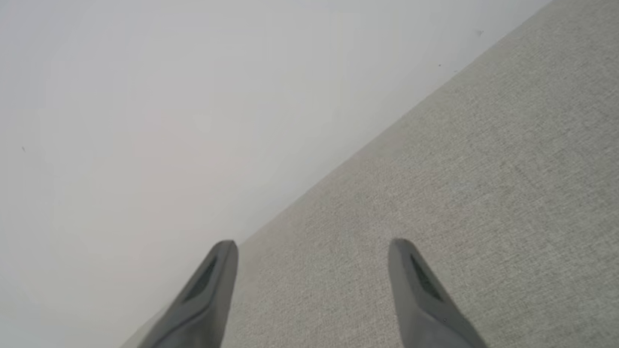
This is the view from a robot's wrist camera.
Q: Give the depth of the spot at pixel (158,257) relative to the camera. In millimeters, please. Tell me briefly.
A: The spot at pixel (158,257) sits 760 millimeters from the camera.
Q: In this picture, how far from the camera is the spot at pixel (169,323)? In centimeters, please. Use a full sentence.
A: From the viewpoint of this photo, the spot at pixel (169,323) is 7.6 centimeters away.
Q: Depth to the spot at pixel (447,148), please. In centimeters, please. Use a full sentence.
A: The distance between the lens and the spot at pixel (447,148) is 30.9 centimeters.
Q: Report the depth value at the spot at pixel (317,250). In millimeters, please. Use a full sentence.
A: In this image, the depth of the spot at pixel (317,250) is roughly 348 millimeters.
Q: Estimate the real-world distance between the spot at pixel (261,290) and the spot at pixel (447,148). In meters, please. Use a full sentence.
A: In the real scene, the spot at pixel (261,290) and the spot at pixel (447,148) are separated by 0.222 meters, point to point.
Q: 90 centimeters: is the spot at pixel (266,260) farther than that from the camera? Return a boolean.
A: False
